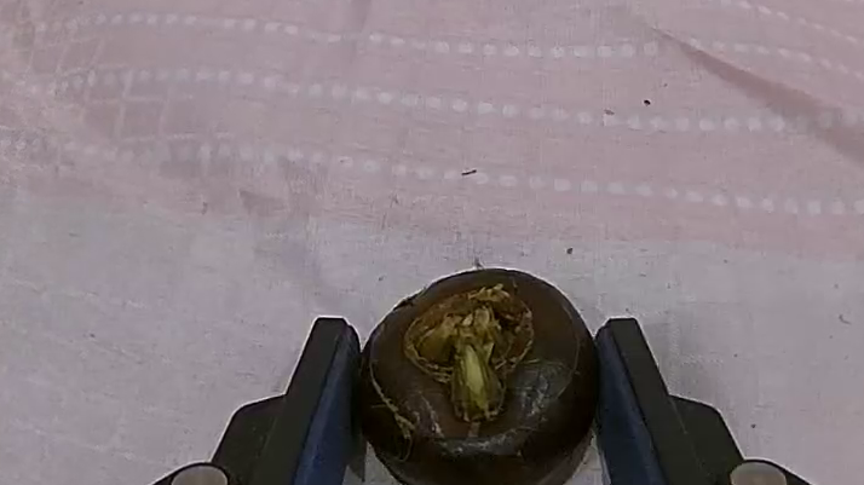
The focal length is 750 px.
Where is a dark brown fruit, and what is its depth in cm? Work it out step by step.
Pixel: (478, 377)
Edge pixels: (362, 426), (595, 353)
Span in pixels = sqrt((595 - 362)^2 + (426 - 353)^2) = 244 px
Real span: about 3.6 cm
Distance from the camera = focal length * real span / span in pixels = 750 * 3.6 / 244 = 11.1 cm
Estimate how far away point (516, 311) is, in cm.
11.1
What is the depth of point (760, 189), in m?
0.146
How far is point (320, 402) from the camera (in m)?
0.093
